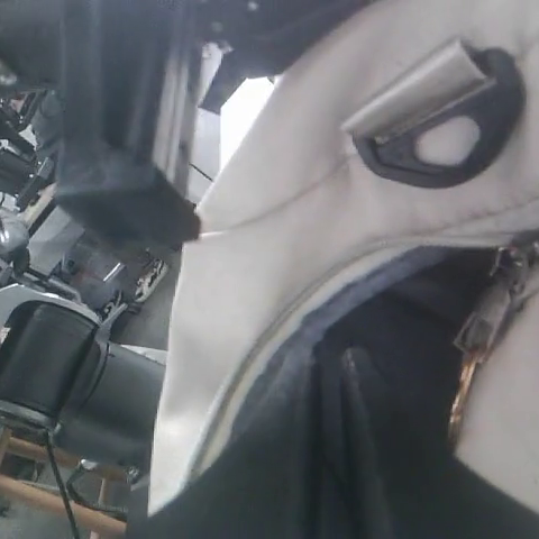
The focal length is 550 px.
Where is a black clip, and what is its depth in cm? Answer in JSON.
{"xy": [494, 106], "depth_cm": 14.4}
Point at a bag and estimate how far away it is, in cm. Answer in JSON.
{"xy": [442, 212], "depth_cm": 16.1}
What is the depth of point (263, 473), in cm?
7.3
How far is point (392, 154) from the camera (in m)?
0.16
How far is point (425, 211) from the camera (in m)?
0.16
